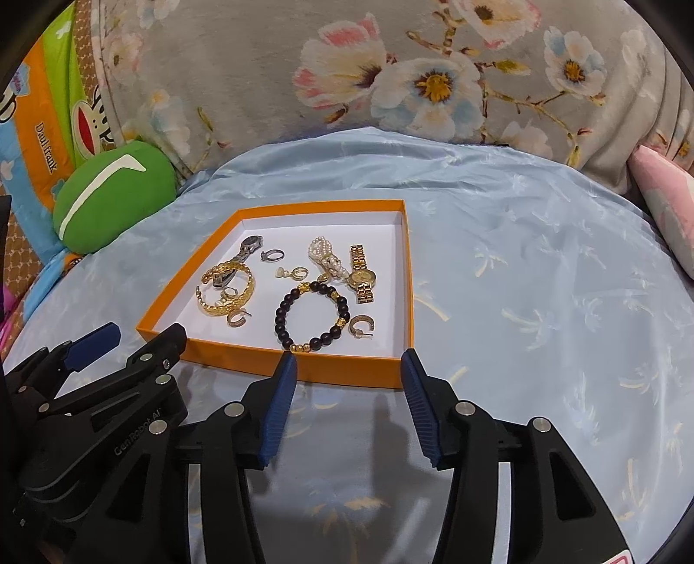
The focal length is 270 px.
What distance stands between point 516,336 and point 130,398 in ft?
0.733

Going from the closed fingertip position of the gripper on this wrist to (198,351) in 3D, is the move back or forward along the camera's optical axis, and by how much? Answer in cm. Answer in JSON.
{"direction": "forward", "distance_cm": 3.0}

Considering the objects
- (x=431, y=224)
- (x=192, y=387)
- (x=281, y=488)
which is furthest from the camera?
(x=431, y=224)

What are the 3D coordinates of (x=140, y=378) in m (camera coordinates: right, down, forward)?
(-0.086, 0.035, 0.082)

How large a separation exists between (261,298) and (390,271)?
0.115 m

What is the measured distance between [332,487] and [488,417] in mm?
87

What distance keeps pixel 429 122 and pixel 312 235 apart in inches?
13.86

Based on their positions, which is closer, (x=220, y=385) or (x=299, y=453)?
(x=299, y=453)

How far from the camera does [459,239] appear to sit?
0.268 meters

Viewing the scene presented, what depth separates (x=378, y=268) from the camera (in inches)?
9.48

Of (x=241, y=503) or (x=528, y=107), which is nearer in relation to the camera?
(x=241, y=503)

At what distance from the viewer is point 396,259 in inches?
9.81

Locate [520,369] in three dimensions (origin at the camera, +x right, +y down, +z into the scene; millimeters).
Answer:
(112, 50, 144)

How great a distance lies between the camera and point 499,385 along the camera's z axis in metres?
0.139

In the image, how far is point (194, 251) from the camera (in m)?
0.313

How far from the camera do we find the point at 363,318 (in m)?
0.194

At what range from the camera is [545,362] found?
0.142 metres

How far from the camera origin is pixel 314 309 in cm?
21.0

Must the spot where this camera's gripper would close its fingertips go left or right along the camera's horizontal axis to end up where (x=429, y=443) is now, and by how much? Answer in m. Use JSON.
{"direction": "right", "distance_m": 0.024}

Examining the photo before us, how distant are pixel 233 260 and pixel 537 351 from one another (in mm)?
287

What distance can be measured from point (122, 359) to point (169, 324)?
0.206 ft

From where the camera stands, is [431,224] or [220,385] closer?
[220,385]

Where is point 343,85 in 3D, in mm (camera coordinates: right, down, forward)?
(-10, -382, 390)

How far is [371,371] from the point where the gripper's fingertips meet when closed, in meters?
0.017

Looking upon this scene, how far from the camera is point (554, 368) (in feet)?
0.451

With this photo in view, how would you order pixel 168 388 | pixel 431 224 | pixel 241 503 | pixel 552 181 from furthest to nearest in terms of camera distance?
pixel 552 181
pixel 431 224
pixel 168 388
pixel 241 503

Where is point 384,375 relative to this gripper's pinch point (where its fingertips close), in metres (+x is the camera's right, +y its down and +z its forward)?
(0.019, 0.009, 0.012)
